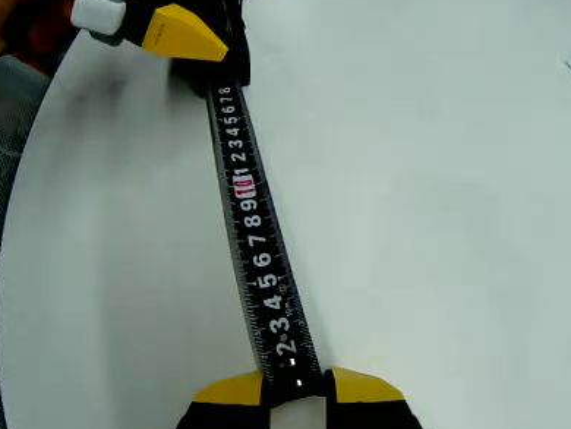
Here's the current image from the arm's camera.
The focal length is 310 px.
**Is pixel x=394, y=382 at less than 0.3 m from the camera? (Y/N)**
Y

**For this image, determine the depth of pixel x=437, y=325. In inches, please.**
4.9 in

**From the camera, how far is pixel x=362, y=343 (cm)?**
12.5 cm

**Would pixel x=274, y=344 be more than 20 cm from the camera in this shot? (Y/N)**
N

